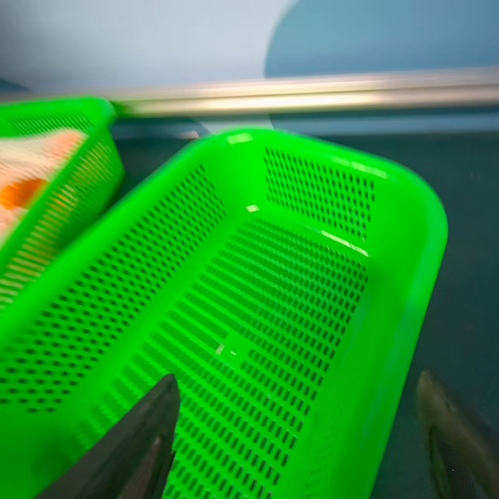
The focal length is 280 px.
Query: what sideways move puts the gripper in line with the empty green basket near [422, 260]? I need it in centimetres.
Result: Roughly 9.5 cm to the right.
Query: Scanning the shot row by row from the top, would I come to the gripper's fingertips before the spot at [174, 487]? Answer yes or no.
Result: Yes.
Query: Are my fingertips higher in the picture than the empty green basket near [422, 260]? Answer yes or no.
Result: No.
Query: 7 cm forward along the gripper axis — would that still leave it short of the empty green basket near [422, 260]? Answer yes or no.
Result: yes
